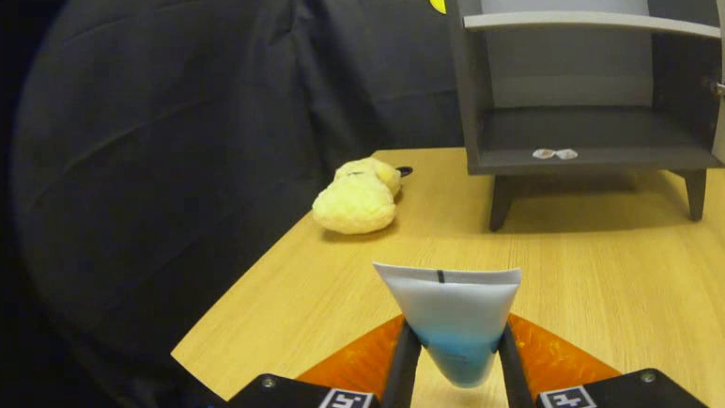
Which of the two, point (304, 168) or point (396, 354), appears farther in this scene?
point (304, 168)

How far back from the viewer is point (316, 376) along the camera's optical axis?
0.320ft

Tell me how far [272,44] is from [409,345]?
3.346 ft

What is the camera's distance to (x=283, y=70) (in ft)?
2.902

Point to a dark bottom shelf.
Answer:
(595, 133)

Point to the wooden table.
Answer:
(652, 289)

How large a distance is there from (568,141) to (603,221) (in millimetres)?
148

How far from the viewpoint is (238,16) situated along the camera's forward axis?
735 mm

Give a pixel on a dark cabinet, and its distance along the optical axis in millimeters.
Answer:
(577, 24), 213 millimeters

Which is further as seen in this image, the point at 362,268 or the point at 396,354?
the point at 362,268

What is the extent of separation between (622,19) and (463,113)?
0.233m

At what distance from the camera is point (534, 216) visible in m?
0.396

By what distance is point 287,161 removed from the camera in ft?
3.083

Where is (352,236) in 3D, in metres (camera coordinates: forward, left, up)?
(0.483, 0.017, -0.058)

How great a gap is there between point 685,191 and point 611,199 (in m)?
0.154

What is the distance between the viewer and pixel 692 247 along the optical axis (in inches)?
8.26

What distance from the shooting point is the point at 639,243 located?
0.265 m

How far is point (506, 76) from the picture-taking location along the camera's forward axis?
50.3 cm

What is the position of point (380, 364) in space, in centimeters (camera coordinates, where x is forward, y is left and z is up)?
(10.5, -0.2, -7.0)

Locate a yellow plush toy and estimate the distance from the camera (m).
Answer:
(359,199), 0.460 m

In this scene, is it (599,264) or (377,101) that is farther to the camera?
(377,101)
